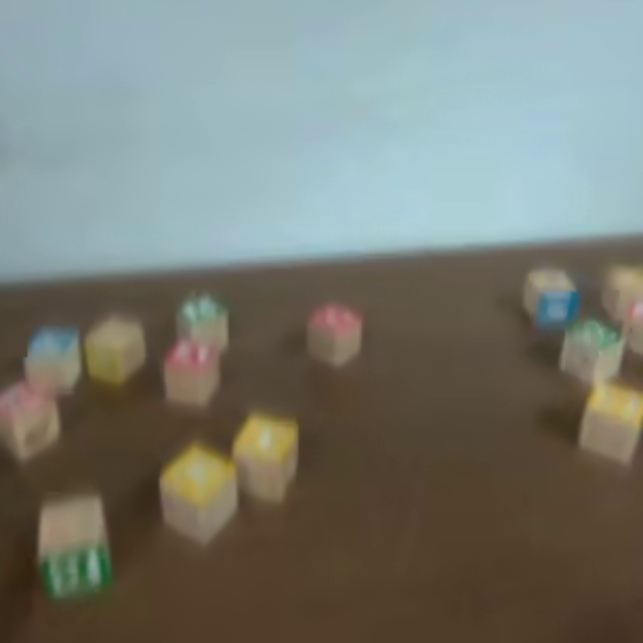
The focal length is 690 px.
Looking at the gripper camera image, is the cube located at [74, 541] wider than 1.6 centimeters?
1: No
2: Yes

2

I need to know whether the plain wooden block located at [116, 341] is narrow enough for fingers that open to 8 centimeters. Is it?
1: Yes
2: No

1

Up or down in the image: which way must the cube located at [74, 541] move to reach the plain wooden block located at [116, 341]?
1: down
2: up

2

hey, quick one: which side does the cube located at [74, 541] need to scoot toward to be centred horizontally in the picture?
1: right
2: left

1

